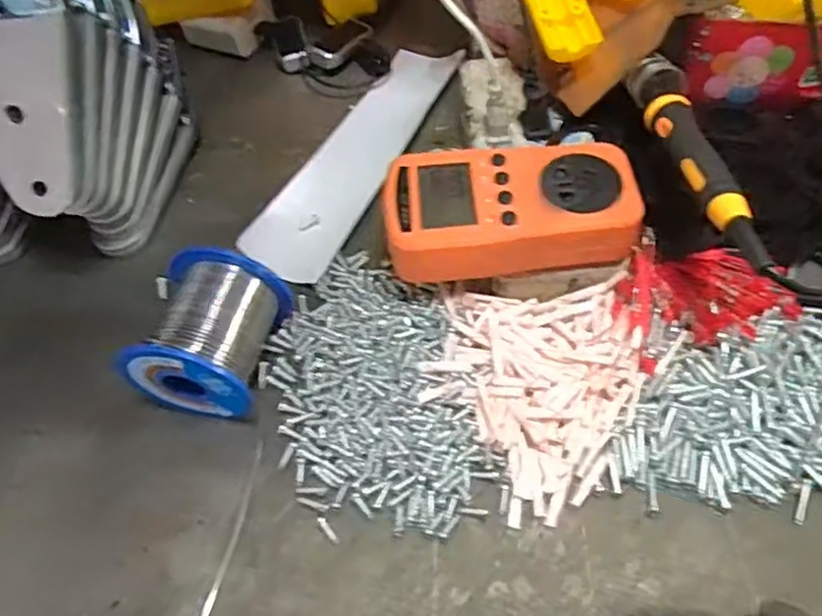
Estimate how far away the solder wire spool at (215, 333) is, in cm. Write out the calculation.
Edge pixels: (241, 253), (174, 409)
True size ≈ 8.5 cm
Size in pixels = √((241 − 174)² + (409 − 253)²) = 170 px
Focal length ≈ 670 px
Distance = focal length × true size / size in pixels = 670 × 8.5 / 170 = 33.5 cm
